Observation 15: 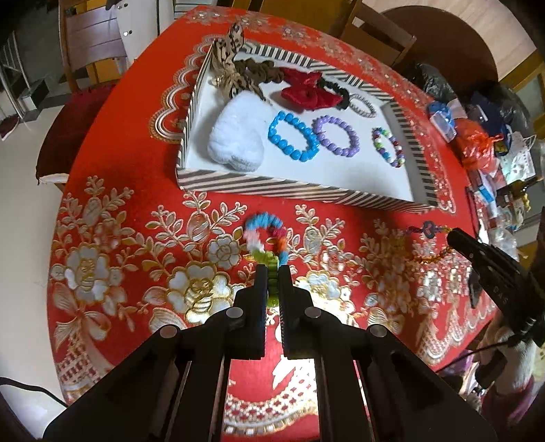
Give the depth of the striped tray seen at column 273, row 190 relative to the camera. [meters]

0.179 m

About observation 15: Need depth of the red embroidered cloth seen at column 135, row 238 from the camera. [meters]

0.145 m

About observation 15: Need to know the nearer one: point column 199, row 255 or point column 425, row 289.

point column 199, row 255

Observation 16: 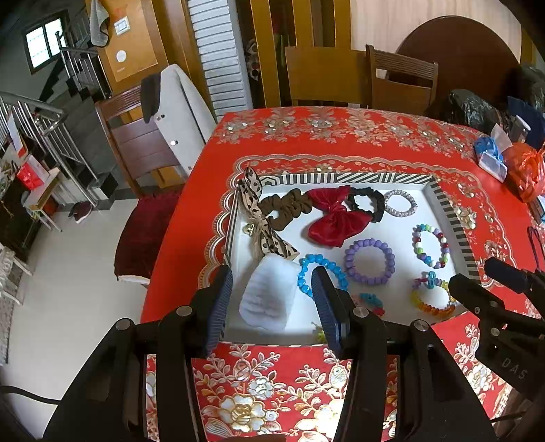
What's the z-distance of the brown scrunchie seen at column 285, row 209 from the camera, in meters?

0.289 m

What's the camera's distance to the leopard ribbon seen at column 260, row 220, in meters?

0.279 m

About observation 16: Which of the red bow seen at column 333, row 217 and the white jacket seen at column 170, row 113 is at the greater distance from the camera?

the white jacket

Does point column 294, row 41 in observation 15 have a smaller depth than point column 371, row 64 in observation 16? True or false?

true

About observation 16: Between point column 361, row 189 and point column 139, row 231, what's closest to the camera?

point column 361, row 189

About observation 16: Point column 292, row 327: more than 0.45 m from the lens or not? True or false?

false

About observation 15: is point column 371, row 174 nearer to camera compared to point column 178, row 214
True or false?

false

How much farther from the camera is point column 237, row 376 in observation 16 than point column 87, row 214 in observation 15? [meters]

0.048 m

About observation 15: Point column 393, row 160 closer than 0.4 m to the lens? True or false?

true

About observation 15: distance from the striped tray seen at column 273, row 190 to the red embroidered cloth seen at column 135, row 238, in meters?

0.123 m

